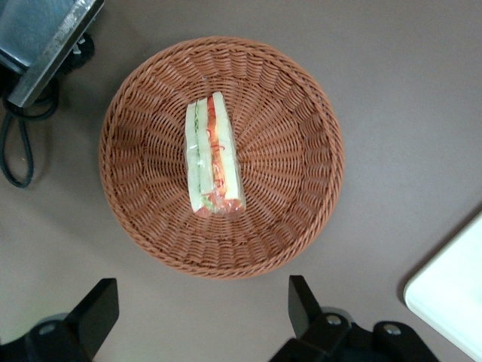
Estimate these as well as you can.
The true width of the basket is 29.2 centimeters.
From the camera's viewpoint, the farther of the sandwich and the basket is the basket.
